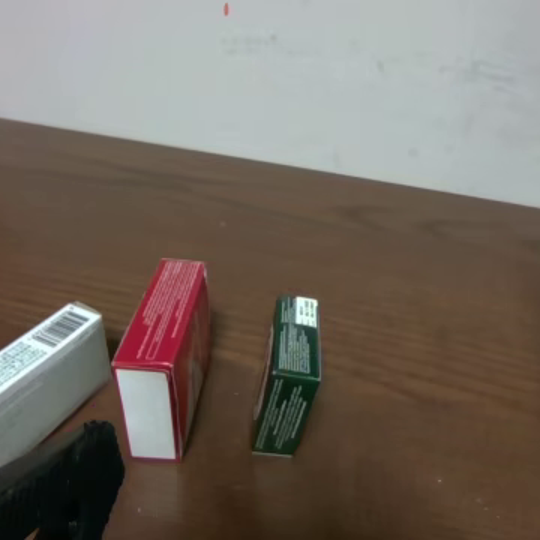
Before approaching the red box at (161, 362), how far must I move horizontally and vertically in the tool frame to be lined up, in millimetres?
Move 81 millimetres left and 63 millimetres down.
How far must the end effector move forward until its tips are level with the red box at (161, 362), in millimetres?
Roughly 110 millimetres.
